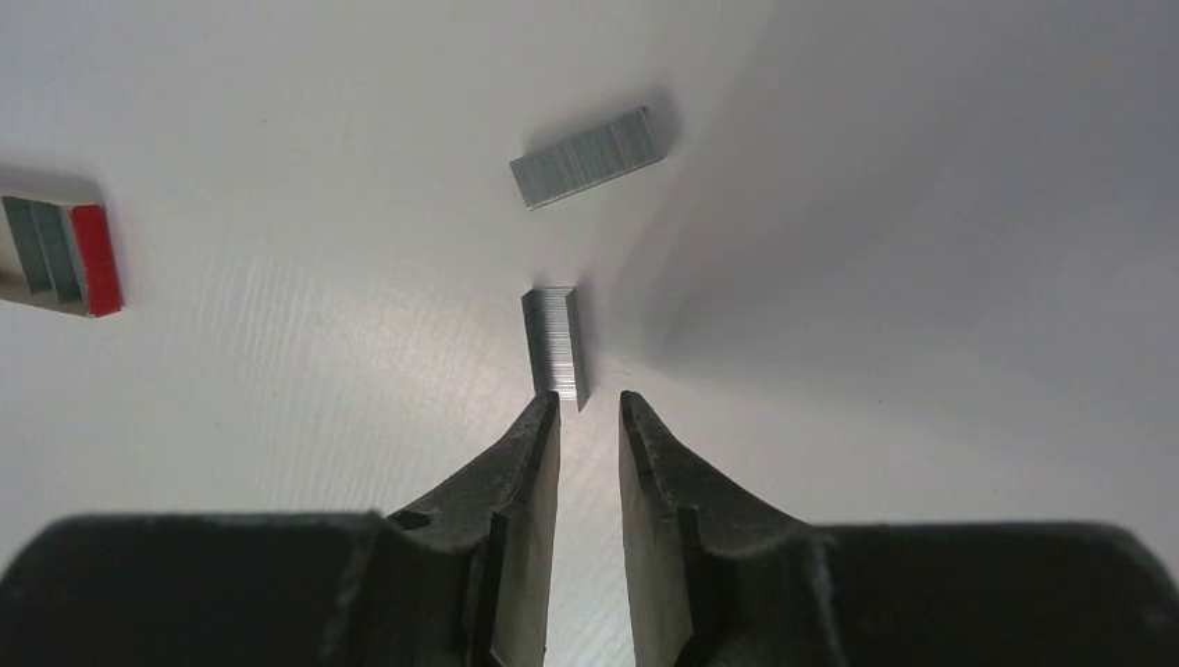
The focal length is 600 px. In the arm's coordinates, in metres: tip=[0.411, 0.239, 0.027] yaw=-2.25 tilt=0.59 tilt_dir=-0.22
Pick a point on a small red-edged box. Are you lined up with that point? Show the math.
Small red-edged box: pixel (59, 277)
Going straight down, the gripper lands at: (604, 376)
Offset right in the picture ≈ -0.187 m
Offset up in the picture ≈ 0.016 m
Picture right, in the arm's axes = (cos(yaw), sin(yaw)) = (cos(-2.25), sin(-2.25)) = (-0.628, -0.778)
Picture up, in the arm's axes = (-sin(yaw), cos(yaw)) = (0.778, -0.628)
Move = offset right × picture right + offset up × picture up = -0.187 × (-0.628, -0.778) + 0.016 × (0.778, -0.628) = (0.130, 0.135) m
Target = tip + move = (0.411, 0.239) + (0.130, 0.135) = (0.541, 0.374) m
Distance to move = √(0.130² + 0.135²) = 0.187 m
Lined up (within 0.02 m)? 0.187 ≥ 0.02, so no
